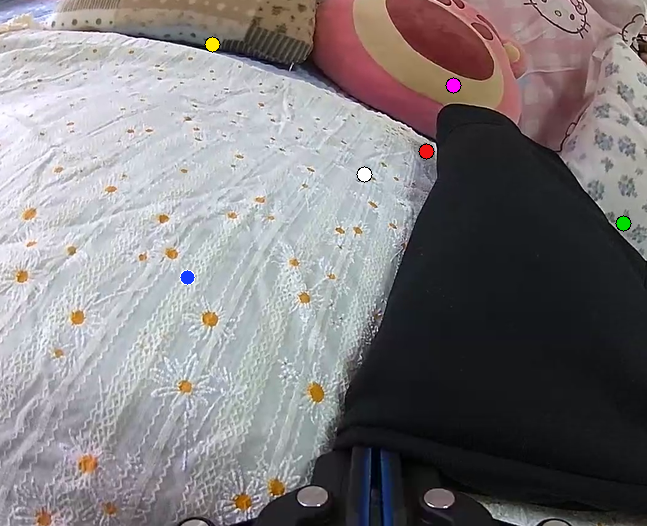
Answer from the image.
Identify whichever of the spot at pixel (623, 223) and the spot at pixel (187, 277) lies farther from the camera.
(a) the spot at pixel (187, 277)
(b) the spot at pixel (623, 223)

(b)

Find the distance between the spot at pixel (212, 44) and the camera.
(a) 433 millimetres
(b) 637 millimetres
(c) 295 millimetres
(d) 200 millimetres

(a)

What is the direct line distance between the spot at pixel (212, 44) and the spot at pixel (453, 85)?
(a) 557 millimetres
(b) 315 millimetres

(b)

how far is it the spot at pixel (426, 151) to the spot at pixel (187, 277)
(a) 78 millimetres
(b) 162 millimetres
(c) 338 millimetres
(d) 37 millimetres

(c)

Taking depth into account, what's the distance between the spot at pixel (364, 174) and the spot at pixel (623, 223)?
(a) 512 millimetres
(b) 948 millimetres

(a)

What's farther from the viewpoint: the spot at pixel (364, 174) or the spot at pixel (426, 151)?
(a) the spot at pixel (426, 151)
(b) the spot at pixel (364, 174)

(a)

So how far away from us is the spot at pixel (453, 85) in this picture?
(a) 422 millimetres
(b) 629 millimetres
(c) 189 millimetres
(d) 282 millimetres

(a)

